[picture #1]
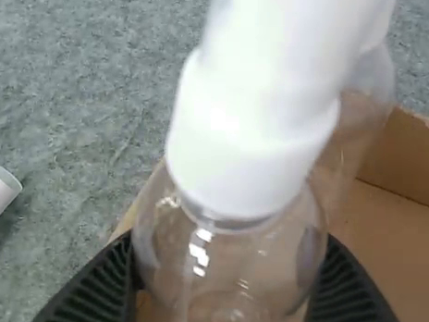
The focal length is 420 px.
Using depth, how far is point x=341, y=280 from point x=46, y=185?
Best guess: 19.2 cm.
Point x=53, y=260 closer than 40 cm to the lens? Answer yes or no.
yes
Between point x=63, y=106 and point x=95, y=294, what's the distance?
Best guess: 20.0 cm.
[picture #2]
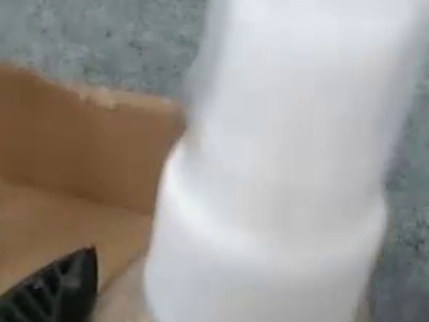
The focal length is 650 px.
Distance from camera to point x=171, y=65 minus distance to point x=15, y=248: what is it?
Point x=171, y=65 sits 5.9 cm further back.
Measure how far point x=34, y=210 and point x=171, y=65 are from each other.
That's roughly 8.8 cm.
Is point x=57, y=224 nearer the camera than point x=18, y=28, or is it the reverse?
That's point x=57, y=224.
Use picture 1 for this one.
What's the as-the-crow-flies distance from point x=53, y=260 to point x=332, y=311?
approx 17.1 cm
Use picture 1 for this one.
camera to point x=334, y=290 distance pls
10.0 cm from the camera.
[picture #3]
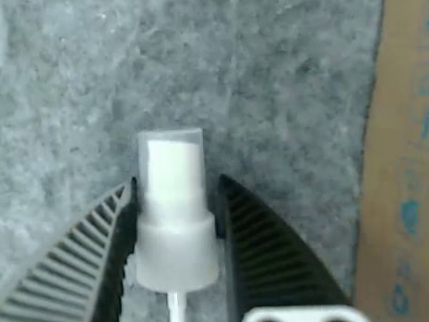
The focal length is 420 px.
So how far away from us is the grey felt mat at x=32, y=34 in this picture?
13.5 cm from the camera.
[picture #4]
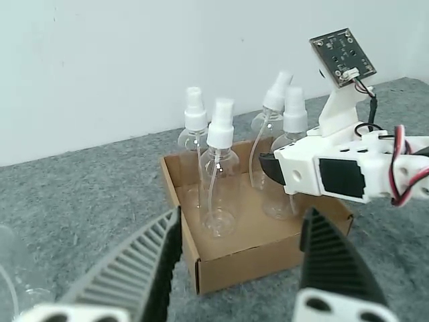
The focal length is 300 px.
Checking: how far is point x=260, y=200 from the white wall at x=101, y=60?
About 28.6 cm apart.
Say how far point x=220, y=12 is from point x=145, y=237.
That's roughly 41.6 cm.
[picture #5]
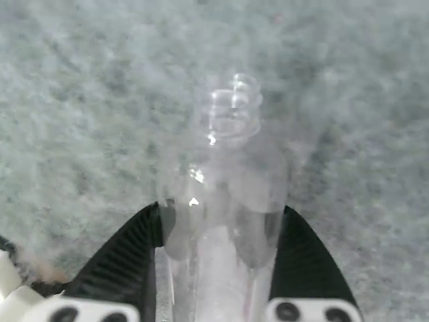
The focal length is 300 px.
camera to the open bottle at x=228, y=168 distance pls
The depth is 11.2 cm.
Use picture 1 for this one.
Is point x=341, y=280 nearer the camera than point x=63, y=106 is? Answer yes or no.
yes
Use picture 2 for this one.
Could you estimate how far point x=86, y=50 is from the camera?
I'd say 26.8 cm.
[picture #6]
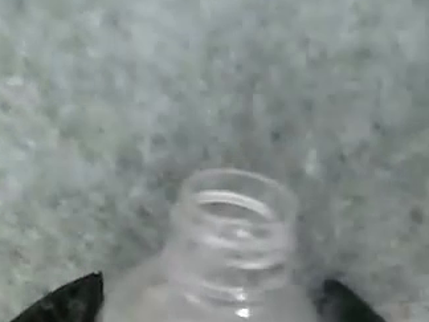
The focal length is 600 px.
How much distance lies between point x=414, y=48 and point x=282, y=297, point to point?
It comes to 5.1 cm.
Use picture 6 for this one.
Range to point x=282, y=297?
Close to 11.5 cm.
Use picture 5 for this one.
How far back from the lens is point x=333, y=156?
Around 11.2 cm.
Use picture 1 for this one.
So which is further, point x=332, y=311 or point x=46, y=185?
Point x=46, y=185 lies farther out.
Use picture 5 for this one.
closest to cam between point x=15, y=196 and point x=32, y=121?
Point x=32, y=121 is in front.
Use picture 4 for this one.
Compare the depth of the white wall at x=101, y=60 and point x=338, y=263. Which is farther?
The white wall at x=101, y=60.
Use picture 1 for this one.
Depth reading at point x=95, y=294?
Around 9.8 cm.
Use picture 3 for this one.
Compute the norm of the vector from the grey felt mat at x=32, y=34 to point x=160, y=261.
I get 8.6 cm.
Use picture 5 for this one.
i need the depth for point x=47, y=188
15.0 cm.
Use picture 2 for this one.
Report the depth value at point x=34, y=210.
Somewhere near 22.1 cm.
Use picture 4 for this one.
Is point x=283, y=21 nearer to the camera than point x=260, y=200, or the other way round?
I'd say point x=260, y=200.
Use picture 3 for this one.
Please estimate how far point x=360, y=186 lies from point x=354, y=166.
0.8 cm or so.
